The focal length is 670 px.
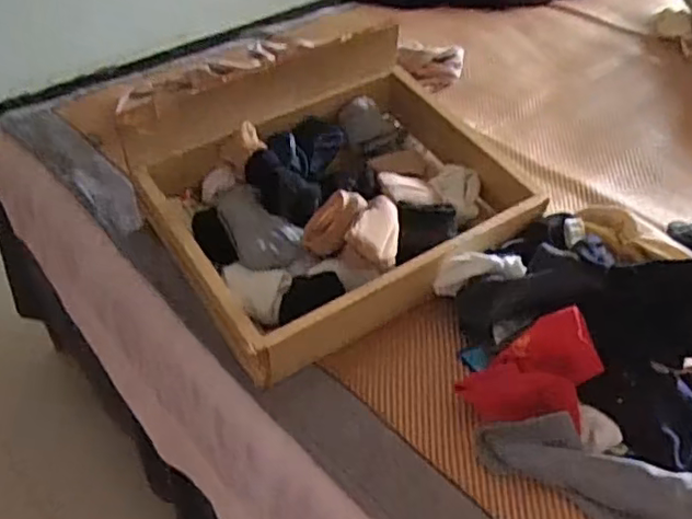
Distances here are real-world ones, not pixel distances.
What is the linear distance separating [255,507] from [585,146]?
650 millimetres

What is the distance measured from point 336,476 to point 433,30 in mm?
878

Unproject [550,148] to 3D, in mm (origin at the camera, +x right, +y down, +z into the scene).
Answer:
(283, -154, 933)

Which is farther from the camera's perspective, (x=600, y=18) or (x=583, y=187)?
(x=600, y=18)

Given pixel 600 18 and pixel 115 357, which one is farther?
pixel 600 18

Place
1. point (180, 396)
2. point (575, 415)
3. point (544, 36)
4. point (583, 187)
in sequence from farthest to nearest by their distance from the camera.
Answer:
point (544, 36)
point (583, 187)
point (180, 396)
point (575, 415)

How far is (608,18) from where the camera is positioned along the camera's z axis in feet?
4.146

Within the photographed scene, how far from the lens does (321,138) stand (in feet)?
2.696

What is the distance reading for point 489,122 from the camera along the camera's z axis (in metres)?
0.993

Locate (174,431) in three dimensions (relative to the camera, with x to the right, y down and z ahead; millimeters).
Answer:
(-209, 210, 820)

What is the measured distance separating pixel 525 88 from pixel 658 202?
1.056 feet

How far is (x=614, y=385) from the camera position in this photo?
0.602 metres

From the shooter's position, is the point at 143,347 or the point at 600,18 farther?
the point at 600,18

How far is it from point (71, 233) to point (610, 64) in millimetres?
894

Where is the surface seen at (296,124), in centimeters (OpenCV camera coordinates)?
(-5.9, -16.1, 80.0)

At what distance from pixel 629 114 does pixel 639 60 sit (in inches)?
6.22

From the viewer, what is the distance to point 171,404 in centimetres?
79.5

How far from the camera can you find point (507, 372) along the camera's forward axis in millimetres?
604

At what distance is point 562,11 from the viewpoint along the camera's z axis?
1.295 m

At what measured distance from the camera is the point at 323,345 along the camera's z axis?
0.654 m

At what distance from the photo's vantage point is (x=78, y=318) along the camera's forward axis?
3.139ft

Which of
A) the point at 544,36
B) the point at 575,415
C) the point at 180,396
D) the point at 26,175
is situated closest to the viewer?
the point at 575,415

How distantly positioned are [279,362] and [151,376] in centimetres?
25.6
